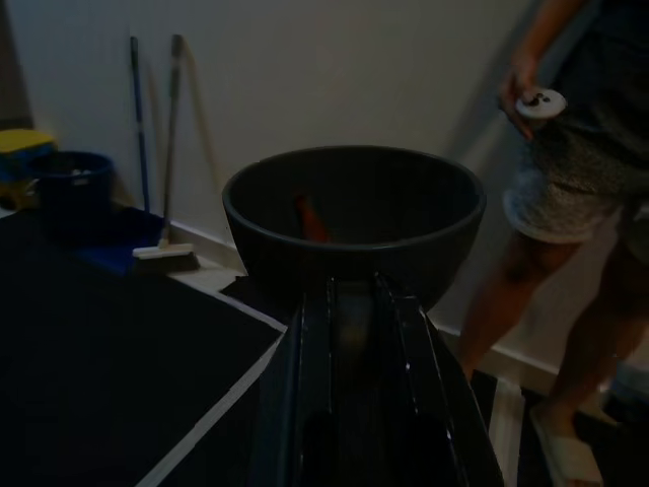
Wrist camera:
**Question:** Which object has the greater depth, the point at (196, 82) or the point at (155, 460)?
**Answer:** The point at (196, 82)

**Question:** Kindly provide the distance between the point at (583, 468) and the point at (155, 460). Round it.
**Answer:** Approx. 88 centimetres

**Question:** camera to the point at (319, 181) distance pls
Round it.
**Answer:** Approx. 18 centimetres

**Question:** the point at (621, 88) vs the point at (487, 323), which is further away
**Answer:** The point at (487, 323)

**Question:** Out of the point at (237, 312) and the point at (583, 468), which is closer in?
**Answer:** The point at (583, 468)

